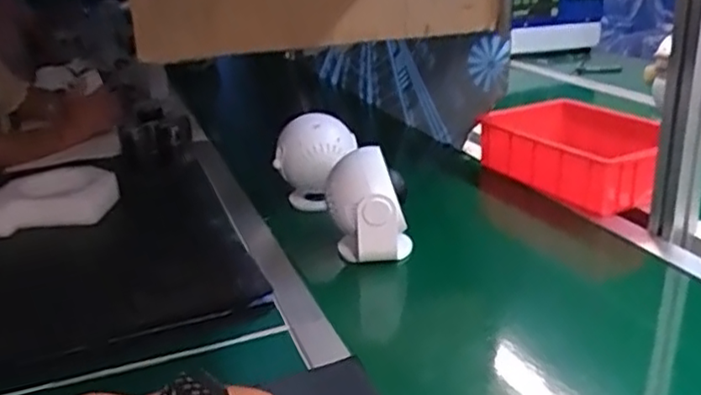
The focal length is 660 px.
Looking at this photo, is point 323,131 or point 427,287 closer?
point 323,131

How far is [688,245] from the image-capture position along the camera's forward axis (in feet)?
2.580

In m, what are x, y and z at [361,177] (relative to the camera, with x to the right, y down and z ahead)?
(0.012, -0.022, 0.740)

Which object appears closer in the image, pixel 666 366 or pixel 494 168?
pixel 666 366

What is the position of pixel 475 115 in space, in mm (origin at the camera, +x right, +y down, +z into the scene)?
(201, -132, 1065)

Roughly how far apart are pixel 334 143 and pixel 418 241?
536 millimetres

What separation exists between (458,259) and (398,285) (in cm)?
56.1

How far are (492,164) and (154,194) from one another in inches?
20.21

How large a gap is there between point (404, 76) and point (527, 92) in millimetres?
573

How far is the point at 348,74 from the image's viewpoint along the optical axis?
63.48 inches

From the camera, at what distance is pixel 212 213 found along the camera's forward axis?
0.848 metres

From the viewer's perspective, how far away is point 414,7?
918 mm

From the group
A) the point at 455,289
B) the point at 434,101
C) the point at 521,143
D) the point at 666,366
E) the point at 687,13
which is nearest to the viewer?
the point at 687,13

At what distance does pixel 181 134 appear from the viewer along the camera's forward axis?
110.2 centimetres

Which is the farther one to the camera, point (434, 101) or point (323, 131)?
point (434, 101)

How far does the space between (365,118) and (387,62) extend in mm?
264

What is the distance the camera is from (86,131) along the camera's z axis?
1.167m

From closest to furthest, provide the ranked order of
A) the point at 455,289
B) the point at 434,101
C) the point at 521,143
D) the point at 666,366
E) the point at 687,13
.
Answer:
the point at 687,13, the point at 666,366, the point at 521,143, the point at 434,101, the point at 455,289

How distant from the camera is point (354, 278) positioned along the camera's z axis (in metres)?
0.798

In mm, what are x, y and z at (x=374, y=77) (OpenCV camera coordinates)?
(51, -257, 1417)

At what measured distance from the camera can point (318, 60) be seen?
1612mm

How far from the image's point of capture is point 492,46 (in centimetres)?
99.9

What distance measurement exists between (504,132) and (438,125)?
0.852ft
